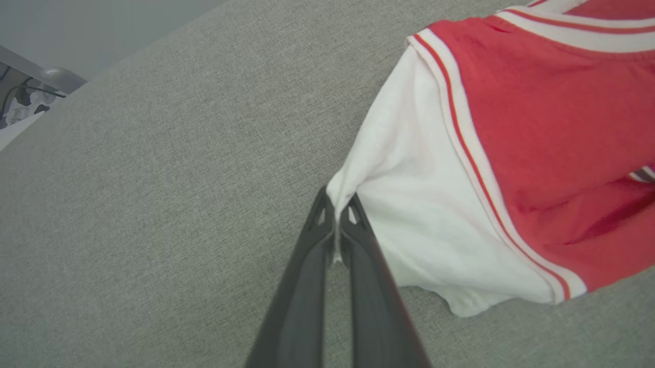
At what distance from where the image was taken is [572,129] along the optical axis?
0.136 m

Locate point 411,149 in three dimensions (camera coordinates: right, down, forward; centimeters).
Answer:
(4.5, -1.4, 13.2)

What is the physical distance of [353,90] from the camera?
173 millimetres

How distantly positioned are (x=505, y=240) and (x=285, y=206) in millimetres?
124

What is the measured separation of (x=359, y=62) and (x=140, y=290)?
8.50 inches

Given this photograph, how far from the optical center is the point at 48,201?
19.1 centimetres

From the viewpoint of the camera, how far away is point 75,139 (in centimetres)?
20.2

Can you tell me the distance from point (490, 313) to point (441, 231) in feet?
0.209

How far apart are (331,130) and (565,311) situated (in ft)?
0.566

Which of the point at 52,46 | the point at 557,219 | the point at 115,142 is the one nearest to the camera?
the point at 557,219

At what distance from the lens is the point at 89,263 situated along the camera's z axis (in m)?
0.171

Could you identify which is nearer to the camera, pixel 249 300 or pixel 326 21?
pixel 249 300

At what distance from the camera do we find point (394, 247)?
120 millimetres

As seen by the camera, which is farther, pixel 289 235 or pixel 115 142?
pixel 115 142

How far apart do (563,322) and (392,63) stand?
18.8 cm

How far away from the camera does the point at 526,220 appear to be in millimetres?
131

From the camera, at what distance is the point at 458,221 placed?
0.121 metres

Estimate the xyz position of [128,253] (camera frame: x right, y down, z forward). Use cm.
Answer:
(-13.6, 5.3, 16.7)

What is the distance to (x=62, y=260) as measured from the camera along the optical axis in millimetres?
176

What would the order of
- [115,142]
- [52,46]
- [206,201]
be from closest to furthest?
[206,201] < [115,142] < [52,46]

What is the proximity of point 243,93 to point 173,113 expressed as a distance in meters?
0.058

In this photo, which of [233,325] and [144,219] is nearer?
[233,325]

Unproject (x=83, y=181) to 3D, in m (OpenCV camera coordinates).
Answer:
(-0.190, 0.005, 0.188)
